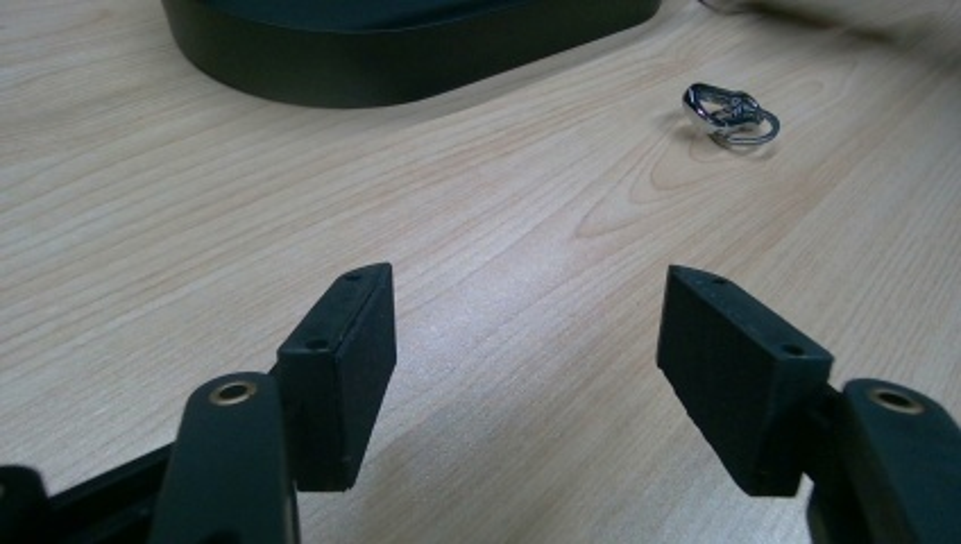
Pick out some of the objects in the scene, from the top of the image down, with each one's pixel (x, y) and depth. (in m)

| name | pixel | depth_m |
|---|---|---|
| black oval tray | [309, 53] | 0.179 |
| silver metal ring | [733, 119] | 0.213 |

